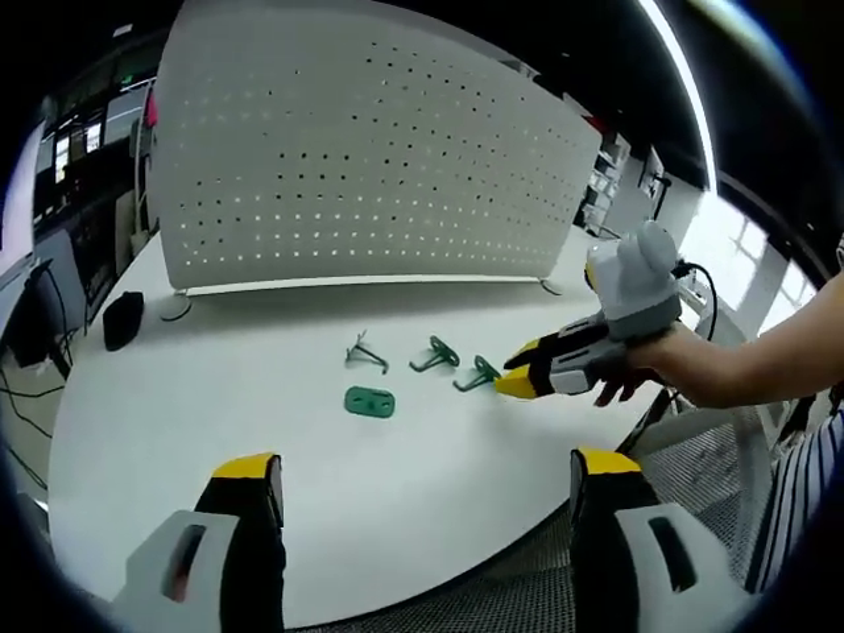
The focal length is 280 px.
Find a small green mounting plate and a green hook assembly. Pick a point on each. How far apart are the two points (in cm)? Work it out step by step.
Small green mounting plate: at (373, 402), depth ≈ 23.7 cm
Green hook assembly: at (443, 355), depth ≈ 30.5 cm
Offset across the image ≈ 7.4 cm
Depth offset = 30.5 − 23.7 = 6.8 cm
Straight-line distance = √(offset across the image² + depth offset²) = √(7.4² + 6.8²) = 10.0 cm
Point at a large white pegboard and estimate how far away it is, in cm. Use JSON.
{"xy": [338, 144], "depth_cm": 26.4}
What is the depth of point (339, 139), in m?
0.260
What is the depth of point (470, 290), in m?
0.464
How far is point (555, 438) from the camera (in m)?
0.254
